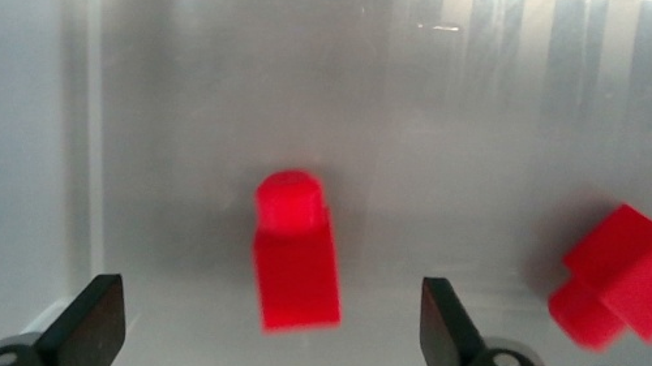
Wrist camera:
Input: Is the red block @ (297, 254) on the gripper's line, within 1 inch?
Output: Yes
